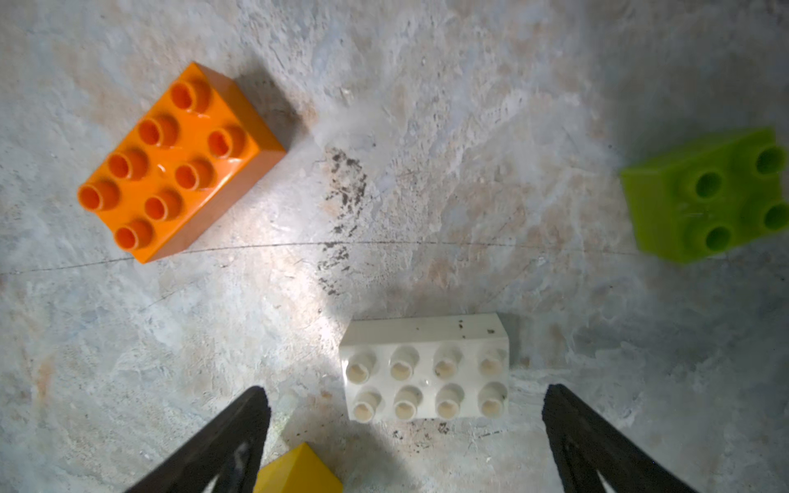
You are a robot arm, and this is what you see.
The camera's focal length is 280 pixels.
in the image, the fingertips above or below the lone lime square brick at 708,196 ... below
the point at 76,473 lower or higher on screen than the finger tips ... lower
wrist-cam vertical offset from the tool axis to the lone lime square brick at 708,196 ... up 6.2 cm
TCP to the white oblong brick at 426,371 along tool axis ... 1.3 cm
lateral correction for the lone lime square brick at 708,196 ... right
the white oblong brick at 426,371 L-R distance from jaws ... right 0.9 cm
